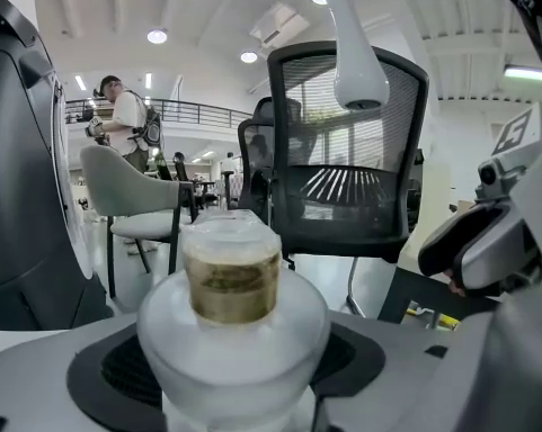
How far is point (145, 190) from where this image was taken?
501 millimetres

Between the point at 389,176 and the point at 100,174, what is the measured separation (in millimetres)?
954

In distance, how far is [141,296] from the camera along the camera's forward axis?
0.717 meters

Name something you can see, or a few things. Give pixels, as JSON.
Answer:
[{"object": "bottle", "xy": [233, 320]}]

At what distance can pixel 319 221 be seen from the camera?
533 millimetres

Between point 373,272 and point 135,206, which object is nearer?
point 135,206

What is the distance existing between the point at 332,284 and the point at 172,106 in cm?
605.4

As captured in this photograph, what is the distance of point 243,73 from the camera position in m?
5.299

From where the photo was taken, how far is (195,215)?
76.0cm

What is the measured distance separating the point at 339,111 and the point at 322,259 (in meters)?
1.385

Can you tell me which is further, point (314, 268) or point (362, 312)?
point (314, 268)

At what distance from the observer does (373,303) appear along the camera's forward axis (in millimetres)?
925

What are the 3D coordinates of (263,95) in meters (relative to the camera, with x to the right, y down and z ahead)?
(-0.136, -4.845, 6.099)

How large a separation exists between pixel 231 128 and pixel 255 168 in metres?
5.614

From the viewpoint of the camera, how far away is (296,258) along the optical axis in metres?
1.601

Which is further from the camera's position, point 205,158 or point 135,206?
point 205,158

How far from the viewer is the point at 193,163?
19.646 ft

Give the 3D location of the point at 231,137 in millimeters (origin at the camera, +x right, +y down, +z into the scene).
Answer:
(-1336, -2853, 5746)
